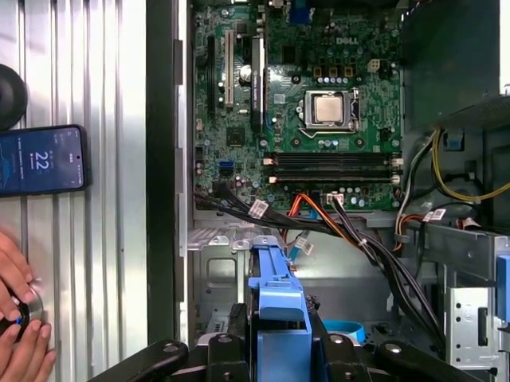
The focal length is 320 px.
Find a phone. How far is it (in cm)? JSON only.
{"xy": [43, 158], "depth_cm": 37.2}
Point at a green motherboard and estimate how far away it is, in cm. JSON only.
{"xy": [343, 52], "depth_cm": 37.0}
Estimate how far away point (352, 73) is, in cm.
36.9
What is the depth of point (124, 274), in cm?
38.7
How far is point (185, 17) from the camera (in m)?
0.223
